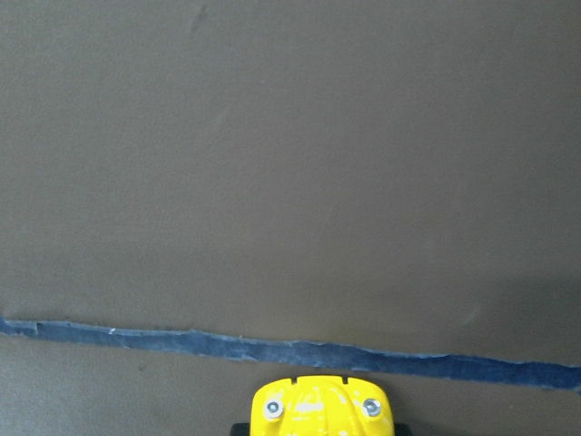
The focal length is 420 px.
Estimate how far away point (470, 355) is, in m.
0.151
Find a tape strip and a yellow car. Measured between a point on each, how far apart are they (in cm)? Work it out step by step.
Tape strip: pixel (318, 354), depth ≈ 15.1 cm
Yellow car: pixel (310, 404), depth ≈ 13.4 cm
Offset in the image plane ≈ 1.1 cm
Depth offset = 15.1 − 13.4 = 1.7 cm
Total distance = √(offset in the image plane² + depth offset²) = √(1.1² + 1.7²) = 2.0 cm
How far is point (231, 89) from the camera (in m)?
0.134
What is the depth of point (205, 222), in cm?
14.2
